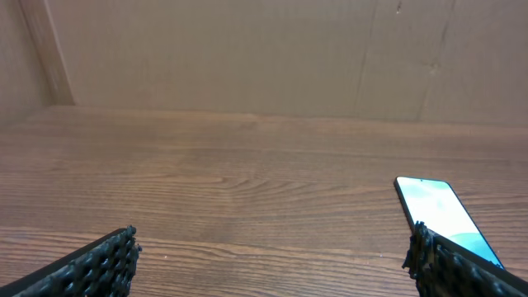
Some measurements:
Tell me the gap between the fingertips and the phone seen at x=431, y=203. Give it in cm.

34.4

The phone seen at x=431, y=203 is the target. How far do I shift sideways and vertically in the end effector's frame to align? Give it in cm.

right by 22.3, down by 14.8

